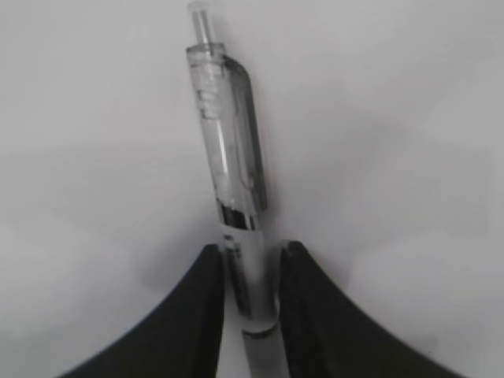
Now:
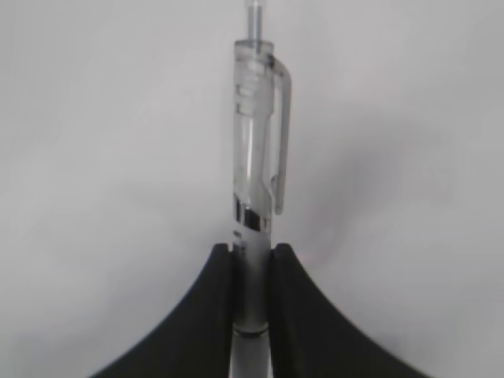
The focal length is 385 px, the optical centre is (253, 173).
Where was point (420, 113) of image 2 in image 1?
[425, 84]
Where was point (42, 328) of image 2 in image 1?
out of view
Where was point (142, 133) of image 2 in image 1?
[72, 110]
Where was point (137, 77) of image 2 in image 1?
[62, 37]
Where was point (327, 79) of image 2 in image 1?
[308, 40]
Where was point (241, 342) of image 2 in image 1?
moved
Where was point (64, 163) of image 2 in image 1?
out of view
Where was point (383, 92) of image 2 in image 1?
[378, 56]
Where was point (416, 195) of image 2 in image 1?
[417, 186]
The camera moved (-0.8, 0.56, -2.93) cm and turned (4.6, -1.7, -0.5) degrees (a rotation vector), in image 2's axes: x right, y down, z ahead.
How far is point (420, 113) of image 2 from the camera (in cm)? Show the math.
In image 1: (425, 84)
Lens distortion: small
Without the rotation = (425, 84) rotated by (-4.6, 1.7, 0.5) degrees = (437, 117)
Parallax in x = 437 - 420 = 17 px
Pixels from centre = 437 - 253 = 184 px
Depth = (focal length * move right - pixels from centre * move ahead) / parallax = (385 * (-0.8) - 184 * (-2.93)) / 17 = (-308 - (-539.12)) / 17 = 231.12 / 17 = 13.6 cm
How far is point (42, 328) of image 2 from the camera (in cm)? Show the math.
In image 1: out of view, so can't triangulate
Estimated depth ~ 16.6 cm
